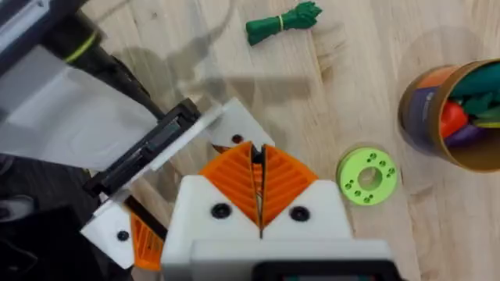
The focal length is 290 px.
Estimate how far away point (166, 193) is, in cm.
42.5
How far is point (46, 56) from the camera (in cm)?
12.4
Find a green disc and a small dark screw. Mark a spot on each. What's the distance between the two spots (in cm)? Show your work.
Green disc: at (367, 159), depth ~ 42.3 cm
Small dark screw: at (221, 210), depth ~ 13.9 cm
Gap in the image plane ~ 18.4 cm
Depth gap = 42.3 - 13.9 = 28.4 cm
Distance = sqrt(gap in the image plane**2 + depth gap**2) = sqrt(18.4**2 + 28.4**2) = 33.8 cm
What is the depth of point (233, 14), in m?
0.39
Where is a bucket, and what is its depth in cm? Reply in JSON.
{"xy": [476, 157], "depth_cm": 38.2}
